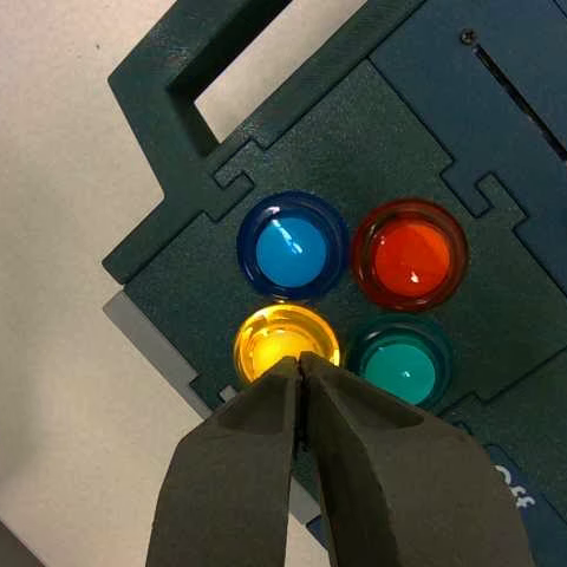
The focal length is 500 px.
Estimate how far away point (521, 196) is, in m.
0.137
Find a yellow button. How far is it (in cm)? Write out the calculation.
Pixel: (285, 330)
Opposite edges: (234, 350), (331, 329)
Apparent size = sqrt((331 - 234)**2 + (350 - 329)**2) = 99 px
True size ~ 3.0 cm
Distance = focal length * true size / apparent size = 500 * 3.0 / 99 = 15.2 cm
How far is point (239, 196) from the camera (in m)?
0.147
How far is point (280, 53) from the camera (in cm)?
22.3
